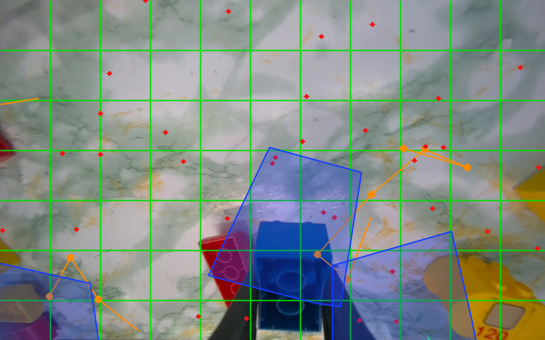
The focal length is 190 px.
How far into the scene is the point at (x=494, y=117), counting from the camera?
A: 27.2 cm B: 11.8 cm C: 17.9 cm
B
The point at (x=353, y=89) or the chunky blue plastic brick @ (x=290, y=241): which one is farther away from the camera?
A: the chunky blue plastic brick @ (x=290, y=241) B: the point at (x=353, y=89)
B
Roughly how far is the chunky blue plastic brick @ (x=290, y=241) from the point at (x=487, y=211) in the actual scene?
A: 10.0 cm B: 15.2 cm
B
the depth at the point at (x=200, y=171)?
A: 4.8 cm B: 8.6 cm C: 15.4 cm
C
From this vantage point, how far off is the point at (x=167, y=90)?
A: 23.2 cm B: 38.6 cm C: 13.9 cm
C
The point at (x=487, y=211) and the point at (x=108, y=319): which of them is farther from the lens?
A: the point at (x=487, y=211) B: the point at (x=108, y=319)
B
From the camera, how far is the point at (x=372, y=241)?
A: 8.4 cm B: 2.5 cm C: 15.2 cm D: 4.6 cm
C
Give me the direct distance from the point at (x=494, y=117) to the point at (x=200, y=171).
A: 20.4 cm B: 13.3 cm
A
